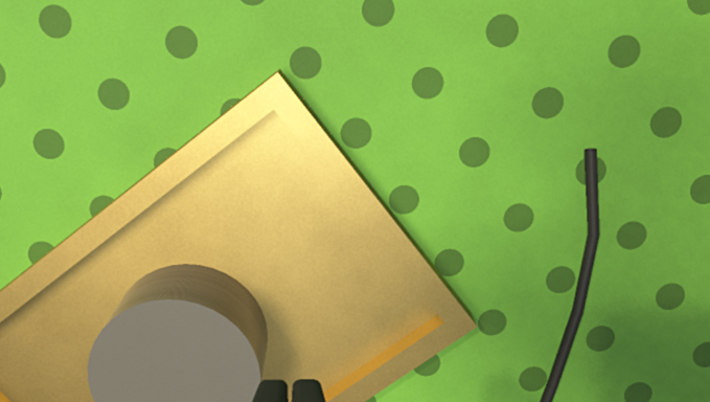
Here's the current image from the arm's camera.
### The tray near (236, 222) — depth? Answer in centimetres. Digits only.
22.8

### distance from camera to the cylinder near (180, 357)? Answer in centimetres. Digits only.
21.1

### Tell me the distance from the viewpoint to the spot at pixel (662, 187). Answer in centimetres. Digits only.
23.4

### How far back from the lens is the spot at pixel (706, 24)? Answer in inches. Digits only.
8.6

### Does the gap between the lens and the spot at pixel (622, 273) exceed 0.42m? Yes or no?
no

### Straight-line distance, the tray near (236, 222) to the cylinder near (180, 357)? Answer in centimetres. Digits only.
4.6

